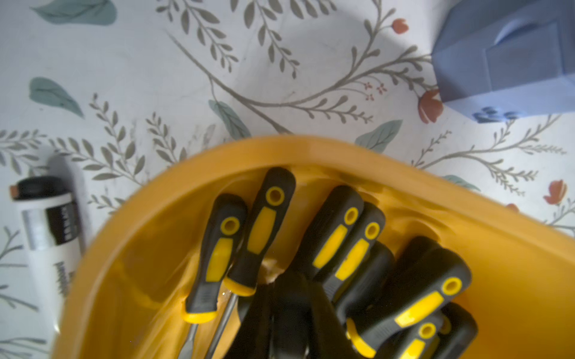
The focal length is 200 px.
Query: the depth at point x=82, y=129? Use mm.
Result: 94
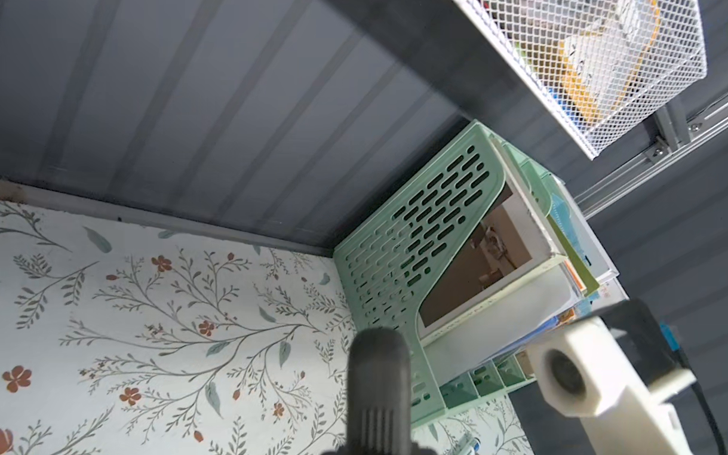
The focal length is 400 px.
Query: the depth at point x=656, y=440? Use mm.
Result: 161
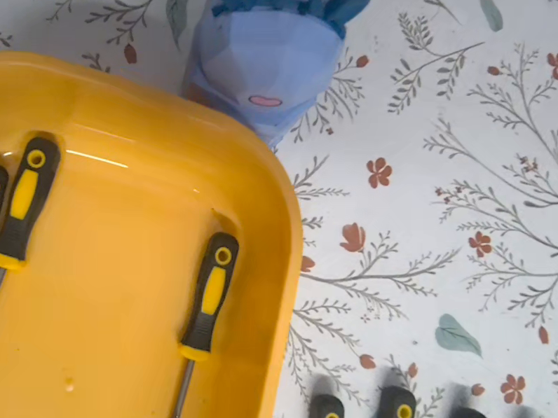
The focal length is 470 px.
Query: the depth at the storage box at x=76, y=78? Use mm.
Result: 179
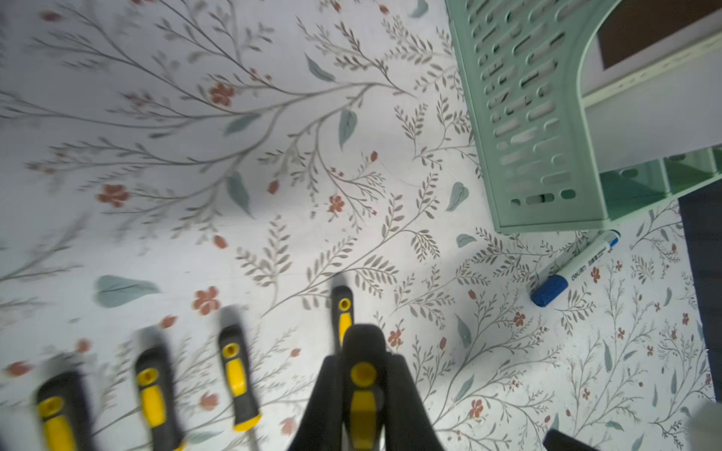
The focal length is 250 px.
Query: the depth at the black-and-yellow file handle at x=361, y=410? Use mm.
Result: 65
